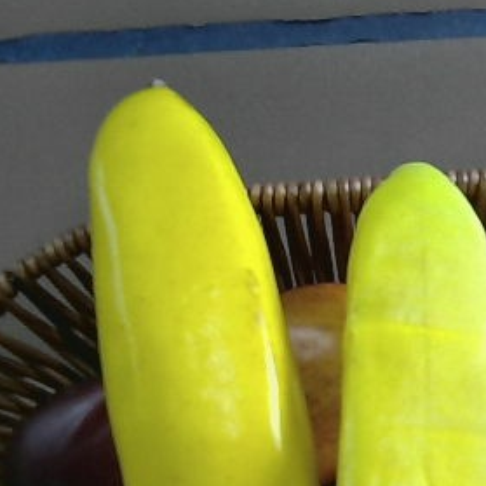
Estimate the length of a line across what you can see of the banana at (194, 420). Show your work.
Real span ≈ 3.7 cm
Endpoints: (116, 438), (301, 396)
Span in the image = √((301 - 116)² + (438 - 396)²) = 190 px
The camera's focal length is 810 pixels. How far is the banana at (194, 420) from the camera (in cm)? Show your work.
Distance = focal length · real span / span in the image = 810 · 3.7 / 190 = 15.8 cm
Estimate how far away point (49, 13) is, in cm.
27.6
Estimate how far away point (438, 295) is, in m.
0.131
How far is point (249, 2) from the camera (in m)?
0.274
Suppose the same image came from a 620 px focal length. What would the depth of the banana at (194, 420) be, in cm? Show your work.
Distance = focal length · real span / span in the image = 620 · 3.7 / 190 = 12.1 cm
